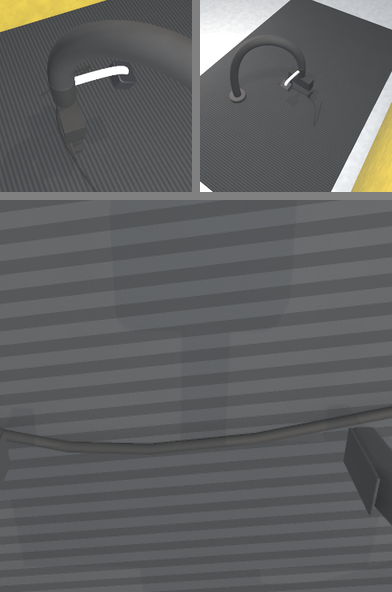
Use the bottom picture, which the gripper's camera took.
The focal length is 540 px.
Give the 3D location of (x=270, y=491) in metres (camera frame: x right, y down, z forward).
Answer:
(0.031, 0.040, 0.228)

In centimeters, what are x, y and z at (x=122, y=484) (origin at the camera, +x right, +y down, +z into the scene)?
(-3.1, 3.7, 22.6)

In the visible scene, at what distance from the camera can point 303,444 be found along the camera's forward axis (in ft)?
0.715

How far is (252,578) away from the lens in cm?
25.2

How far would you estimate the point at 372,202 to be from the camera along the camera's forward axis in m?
0.175

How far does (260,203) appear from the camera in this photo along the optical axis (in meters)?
0.174

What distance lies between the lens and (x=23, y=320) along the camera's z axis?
0.191 metres

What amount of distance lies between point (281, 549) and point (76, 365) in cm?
12.3

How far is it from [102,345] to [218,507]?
0.287 feet

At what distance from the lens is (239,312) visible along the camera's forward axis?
0.191 m

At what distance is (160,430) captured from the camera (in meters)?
0.213

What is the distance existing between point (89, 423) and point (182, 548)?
7.4 centimetres

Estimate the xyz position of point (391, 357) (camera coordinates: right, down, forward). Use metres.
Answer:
(0.070, -0.014, 0.201)

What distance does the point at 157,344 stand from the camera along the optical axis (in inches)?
7.72

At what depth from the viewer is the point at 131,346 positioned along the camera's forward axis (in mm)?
196

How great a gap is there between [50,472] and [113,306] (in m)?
0.079
